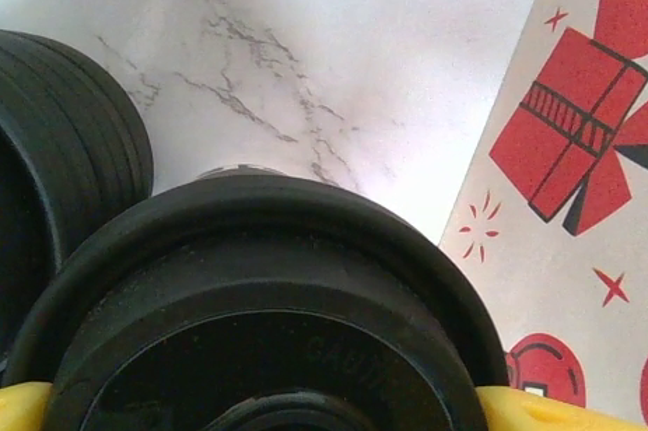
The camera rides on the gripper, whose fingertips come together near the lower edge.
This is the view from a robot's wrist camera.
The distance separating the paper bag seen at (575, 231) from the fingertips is 99 millimeters.
